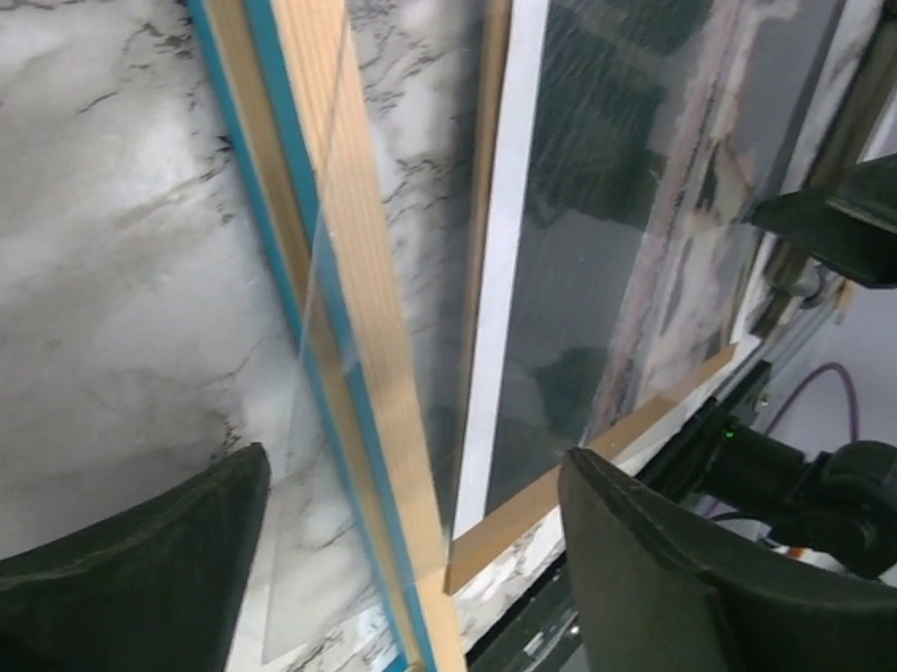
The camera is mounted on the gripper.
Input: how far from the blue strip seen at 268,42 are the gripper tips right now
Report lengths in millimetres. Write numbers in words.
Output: Ninety-two millimetres.
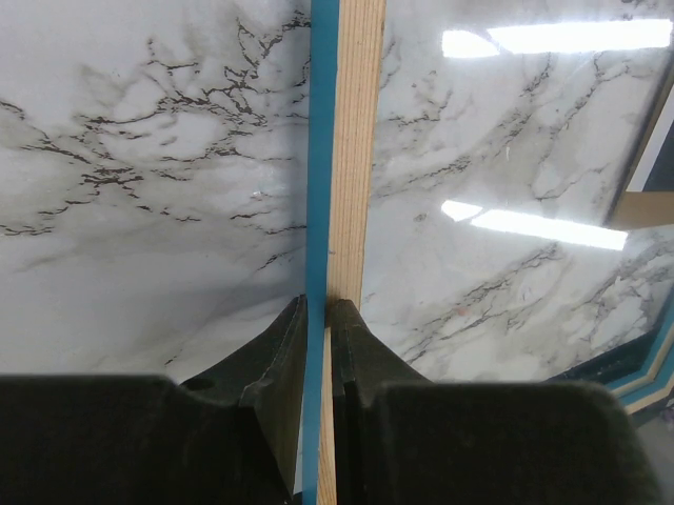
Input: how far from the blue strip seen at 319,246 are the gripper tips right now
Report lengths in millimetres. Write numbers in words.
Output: Twenty-three millimetres.
